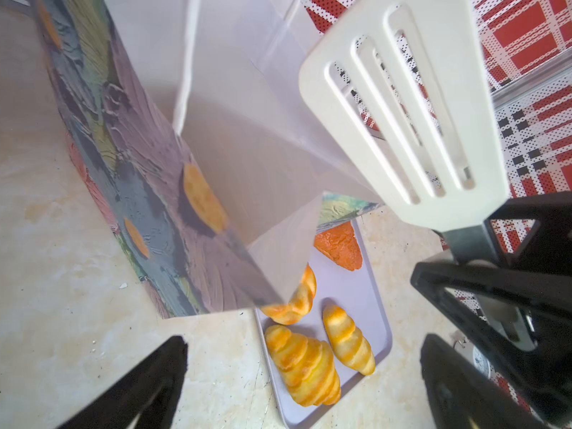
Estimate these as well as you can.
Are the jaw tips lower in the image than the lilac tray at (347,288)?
Yes.

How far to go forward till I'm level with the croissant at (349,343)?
20.1 cm.

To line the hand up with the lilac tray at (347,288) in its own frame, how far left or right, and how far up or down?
Right 8.8 cm and down 24.6 cm.

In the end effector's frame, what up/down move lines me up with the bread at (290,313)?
Down 20.0 cm.

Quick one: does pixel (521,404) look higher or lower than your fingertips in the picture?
Lower.

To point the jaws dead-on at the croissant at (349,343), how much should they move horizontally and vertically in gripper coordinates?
Right 7.8 cm and down 26.9 cm.

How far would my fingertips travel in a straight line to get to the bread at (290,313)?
28.1 cm.

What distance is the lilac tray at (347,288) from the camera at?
46.8 cm.

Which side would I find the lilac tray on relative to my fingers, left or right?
Right.

